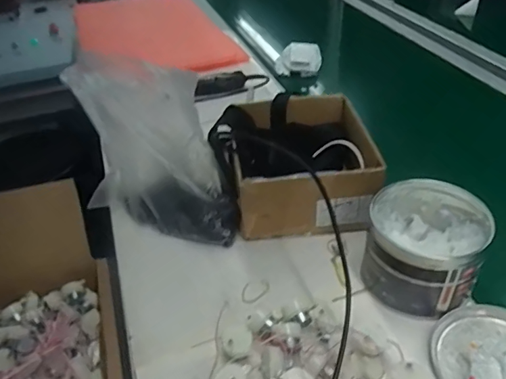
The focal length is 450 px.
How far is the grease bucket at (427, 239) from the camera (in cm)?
53.2
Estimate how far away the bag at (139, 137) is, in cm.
64.9
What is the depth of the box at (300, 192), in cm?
67.4
